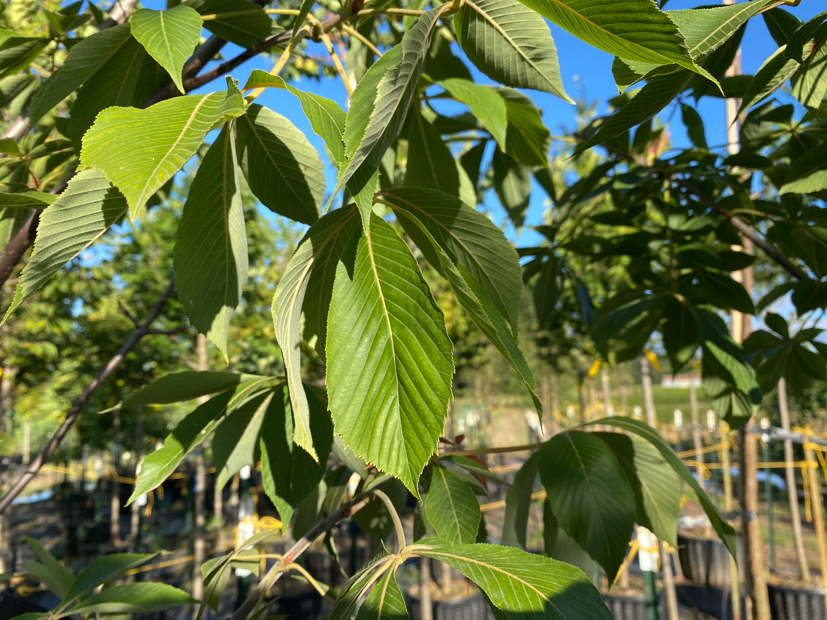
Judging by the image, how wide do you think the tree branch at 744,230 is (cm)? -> 1.1 cm
